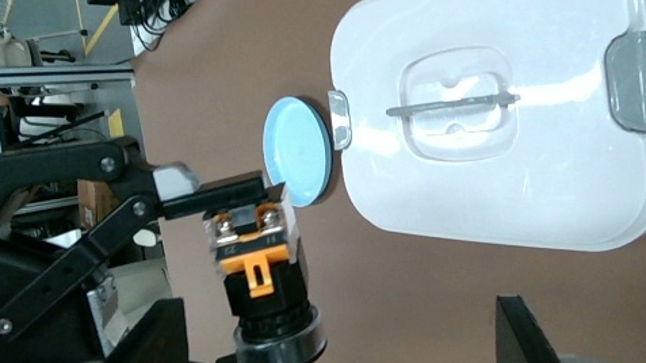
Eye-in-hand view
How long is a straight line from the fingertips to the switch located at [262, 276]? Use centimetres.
7.8 centimetres

